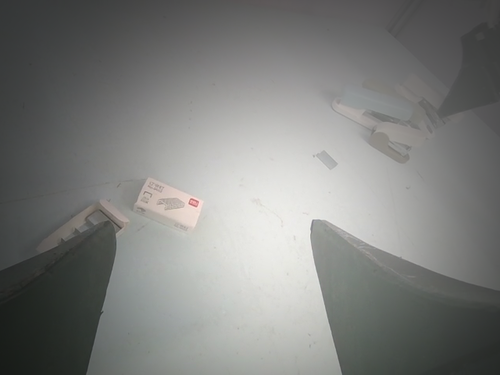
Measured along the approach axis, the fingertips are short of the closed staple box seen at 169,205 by 9.1 cm.
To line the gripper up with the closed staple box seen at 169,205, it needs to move 3.9 cm to the left.
